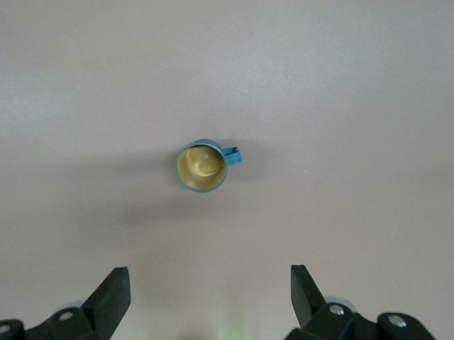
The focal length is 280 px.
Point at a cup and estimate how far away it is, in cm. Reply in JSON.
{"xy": [203, 162], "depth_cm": 52.7}
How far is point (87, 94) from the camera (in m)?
0.502
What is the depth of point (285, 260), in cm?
58.4
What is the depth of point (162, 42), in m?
0.484
